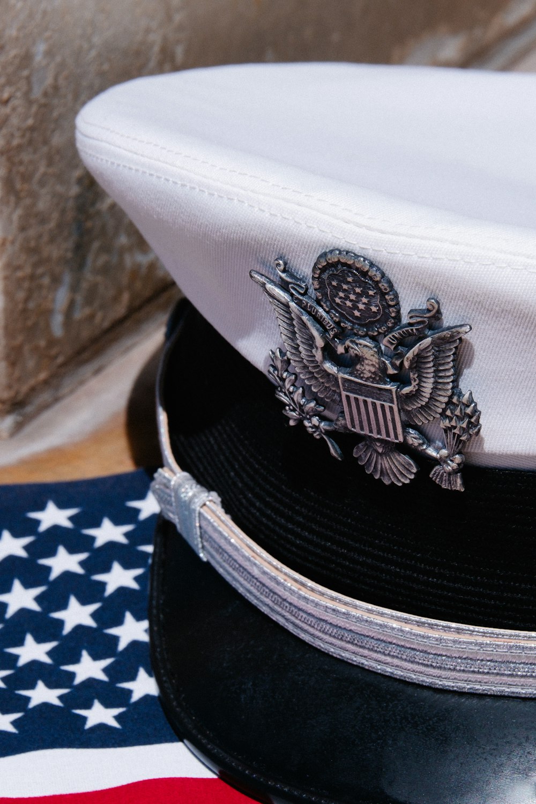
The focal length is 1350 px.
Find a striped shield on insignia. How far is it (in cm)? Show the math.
Pixel: (371, 408)
Endpoints: (339, 376), (402, 440)
Size in pixels = √((402 − 339)² + (440 − 376)²) = 90 px
True size ≈ 2.1 cm
Depth = focal length × true size / size in pixels = 1350 × 2.1 / 90 = 31.5 cm
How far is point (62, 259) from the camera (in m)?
0.496
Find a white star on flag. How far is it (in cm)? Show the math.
Pixel: (43, 694)
Endpoints: (17, 694), (68, 691)
Size in pixels = √((68 − 17)² + (694 − 691)²) = 51 px
True size ≈ 1.5 cm
Depth = focal length × true size / size in pixels = 1350 × 1.5 / 51 = 39.7 cm
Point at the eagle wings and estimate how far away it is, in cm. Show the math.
Pixel: (322, 366)
Endpoints: (252, 276), (452, 387)
Size in pixels = √((452 − 252)² + (387 − 276)²) = 229 px
True size ≈ 5.4 cm
Depth = focal length × true size / size in pixels = 1350 × 5.4 / 229 = 31.8 cm
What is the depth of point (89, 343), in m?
0.534
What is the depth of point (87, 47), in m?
0.471
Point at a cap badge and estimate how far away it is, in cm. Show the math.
Pixel: (370, 369)
Endpoints: (276, 260), (462, 490)
Size in pixels = √((462 − 276)² + (490 − 260)²) = 296 px
True size ≈ 6.9 cm
Depth = focal length × true size / size in pixels = 1350 × 6.9 / 296 = 31.5 cm
